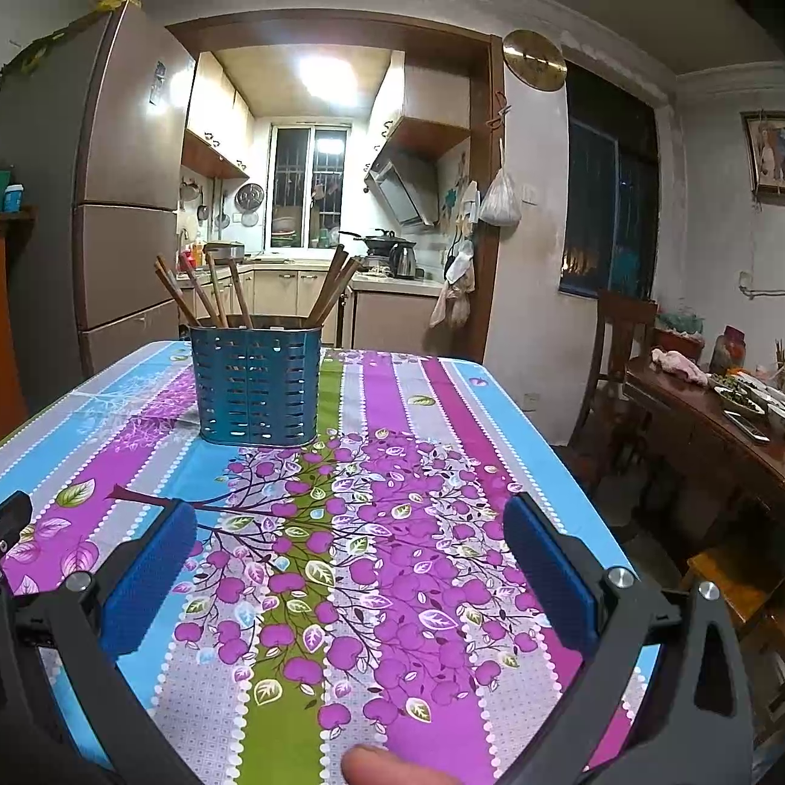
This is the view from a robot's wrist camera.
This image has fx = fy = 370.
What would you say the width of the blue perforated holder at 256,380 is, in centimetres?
around 14 centimetres
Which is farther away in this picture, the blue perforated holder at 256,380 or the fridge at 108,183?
the fridge
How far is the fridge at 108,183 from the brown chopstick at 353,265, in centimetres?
around 90 centimetres
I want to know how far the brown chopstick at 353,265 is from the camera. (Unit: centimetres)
around 36 centimetres
